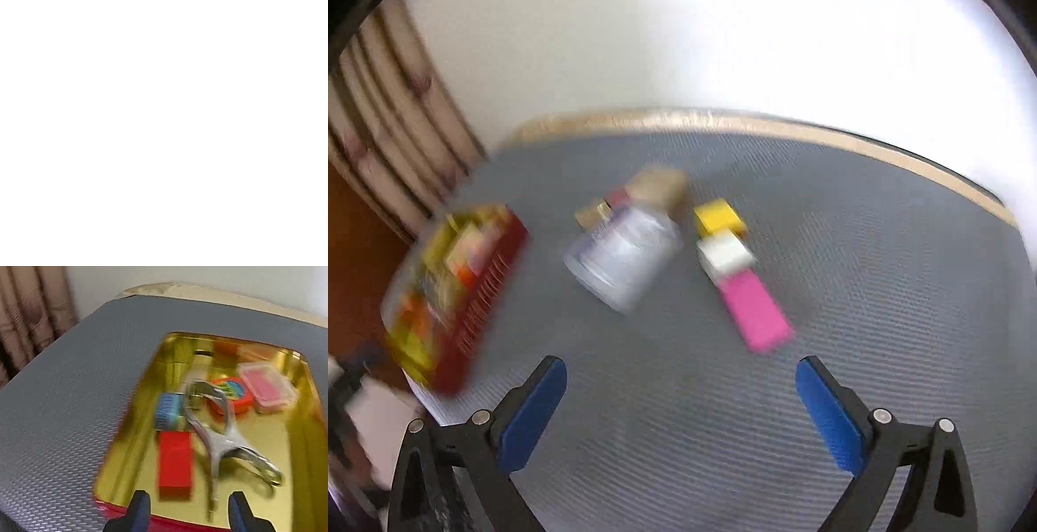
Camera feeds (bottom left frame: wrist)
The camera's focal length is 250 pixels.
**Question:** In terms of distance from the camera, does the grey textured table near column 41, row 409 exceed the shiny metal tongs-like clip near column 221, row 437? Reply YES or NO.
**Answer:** YES.

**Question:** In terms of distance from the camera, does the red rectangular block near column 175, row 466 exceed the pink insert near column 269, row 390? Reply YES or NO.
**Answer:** NO.

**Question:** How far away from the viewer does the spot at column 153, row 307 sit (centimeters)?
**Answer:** Somewhere near 52.6 cm.

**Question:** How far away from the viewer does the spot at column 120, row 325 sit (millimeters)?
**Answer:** About 470 mm.

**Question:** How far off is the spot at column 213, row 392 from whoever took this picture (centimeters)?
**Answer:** 25.1 cm or so.

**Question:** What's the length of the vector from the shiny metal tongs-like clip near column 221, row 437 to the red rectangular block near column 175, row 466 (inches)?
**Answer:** Approximately 1.9 in.

